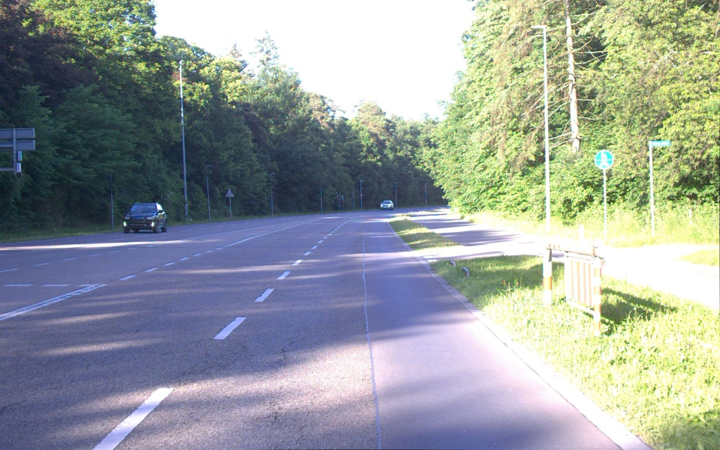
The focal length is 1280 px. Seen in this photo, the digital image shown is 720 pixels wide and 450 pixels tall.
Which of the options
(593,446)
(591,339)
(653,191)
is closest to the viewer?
(593,446)

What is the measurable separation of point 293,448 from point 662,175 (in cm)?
3778

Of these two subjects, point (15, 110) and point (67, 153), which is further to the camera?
point (67, 153)

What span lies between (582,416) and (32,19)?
74856mm

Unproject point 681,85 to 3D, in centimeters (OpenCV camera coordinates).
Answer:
(1068, -441, 4234)

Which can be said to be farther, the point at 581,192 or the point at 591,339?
the point at 581,192

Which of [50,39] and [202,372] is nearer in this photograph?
[202,372]

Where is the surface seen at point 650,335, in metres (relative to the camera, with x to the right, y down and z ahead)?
(3.39, 1.32, 14.88)

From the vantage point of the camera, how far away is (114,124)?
79019 millimetres

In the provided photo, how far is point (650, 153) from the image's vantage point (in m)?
45.2

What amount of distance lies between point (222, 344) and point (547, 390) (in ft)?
15.4

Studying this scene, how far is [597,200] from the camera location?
167 feet

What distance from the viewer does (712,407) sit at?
10.2 metres

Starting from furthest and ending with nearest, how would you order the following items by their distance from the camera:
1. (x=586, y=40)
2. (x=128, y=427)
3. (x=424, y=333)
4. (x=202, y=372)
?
1. (x=586, y=40)
2. (x=424, y=333)
3. (x=202, y=372)
4. (x=128, y=427)

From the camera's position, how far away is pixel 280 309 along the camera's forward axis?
19368 mm

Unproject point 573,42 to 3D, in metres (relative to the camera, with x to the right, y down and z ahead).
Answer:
(11.83, -9.72, 70.49)

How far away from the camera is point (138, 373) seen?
39.0ft

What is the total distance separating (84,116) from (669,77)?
138 feet

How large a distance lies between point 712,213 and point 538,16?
2480 centimetres

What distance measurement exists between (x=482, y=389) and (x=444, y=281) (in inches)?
612

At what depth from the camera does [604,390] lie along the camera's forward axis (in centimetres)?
1057

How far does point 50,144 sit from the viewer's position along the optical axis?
70453 millimetres

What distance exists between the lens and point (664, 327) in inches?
619
